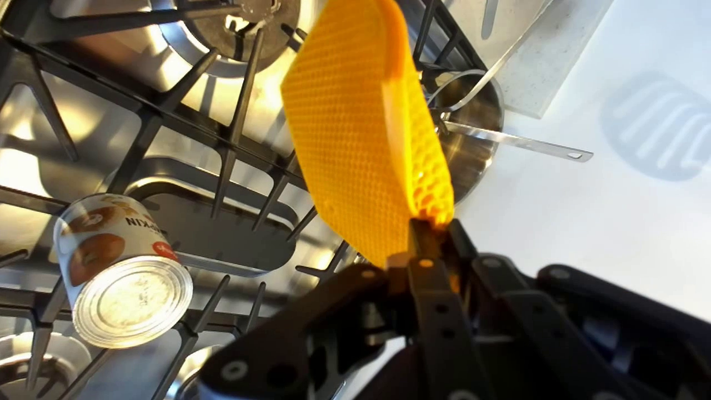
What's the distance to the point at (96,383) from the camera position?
~18.5 in

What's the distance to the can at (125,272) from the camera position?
~10.7 in

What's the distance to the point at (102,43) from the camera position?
~13.2 in

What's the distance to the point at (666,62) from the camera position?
~23.8 in

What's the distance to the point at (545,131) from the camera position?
~27.5 in

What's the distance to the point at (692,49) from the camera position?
~23.1 in

